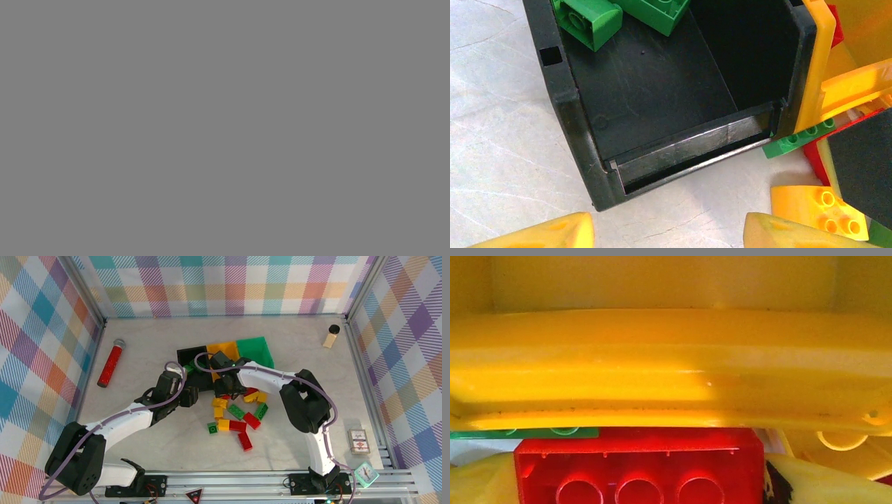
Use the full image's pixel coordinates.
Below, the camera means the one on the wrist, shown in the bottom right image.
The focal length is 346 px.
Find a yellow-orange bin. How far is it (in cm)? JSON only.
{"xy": [647, 364], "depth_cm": 6.6}
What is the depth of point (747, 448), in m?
0.087
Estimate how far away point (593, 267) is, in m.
0.104
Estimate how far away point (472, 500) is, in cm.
6.9
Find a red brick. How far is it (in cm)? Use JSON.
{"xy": [639, 490], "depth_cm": 8.8}
